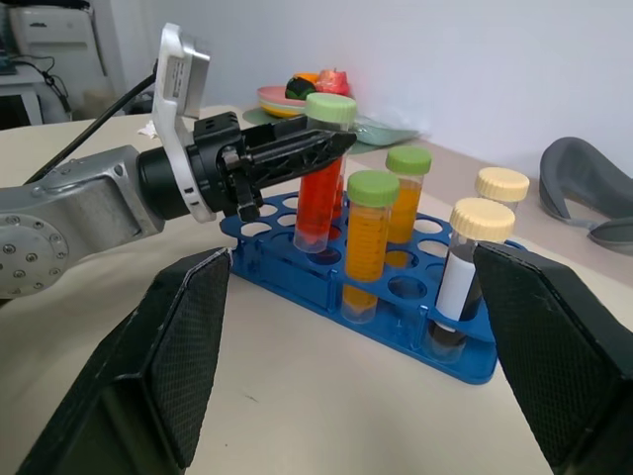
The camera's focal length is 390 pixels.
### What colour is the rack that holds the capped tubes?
Blue

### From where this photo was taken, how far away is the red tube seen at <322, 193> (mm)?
Maybe 284 millimetres.

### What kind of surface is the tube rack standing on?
A pale tabletop

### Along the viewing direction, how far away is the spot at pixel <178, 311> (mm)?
Somewhere near 69 millimetres.

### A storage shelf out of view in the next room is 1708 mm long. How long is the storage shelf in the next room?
The storage shelf is 1708 mm long.

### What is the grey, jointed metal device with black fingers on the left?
A robot arm with a gripper

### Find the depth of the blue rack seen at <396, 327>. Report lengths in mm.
It's about 287 millimetres away.

